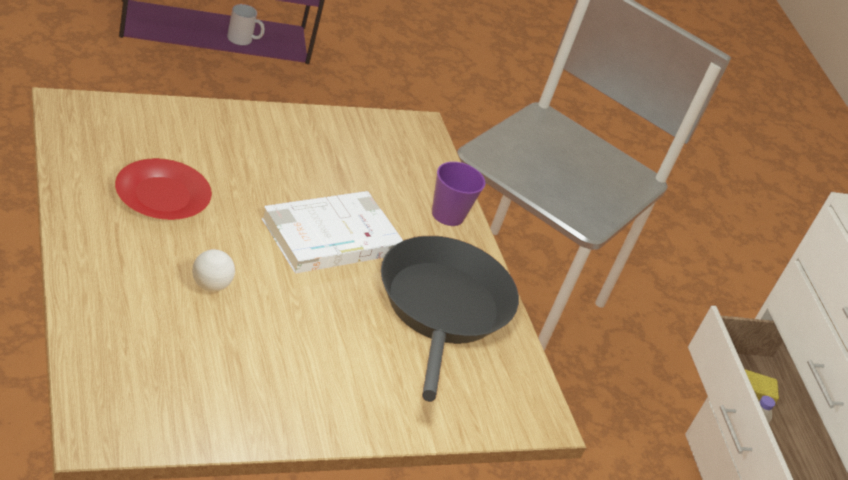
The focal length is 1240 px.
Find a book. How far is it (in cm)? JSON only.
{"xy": [330, 231], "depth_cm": 210.7}
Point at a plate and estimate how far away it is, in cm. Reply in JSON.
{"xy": [163, 188], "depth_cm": 211.6}
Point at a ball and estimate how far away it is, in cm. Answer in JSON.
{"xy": [213, 270], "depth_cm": 192.0}
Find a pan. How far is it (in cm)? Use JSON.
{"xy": [447, 294], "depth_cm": 210.2}
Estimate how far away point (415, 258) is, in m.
2.136
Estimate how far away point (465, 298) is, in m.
2.106
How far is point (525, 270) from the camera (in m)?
3.539
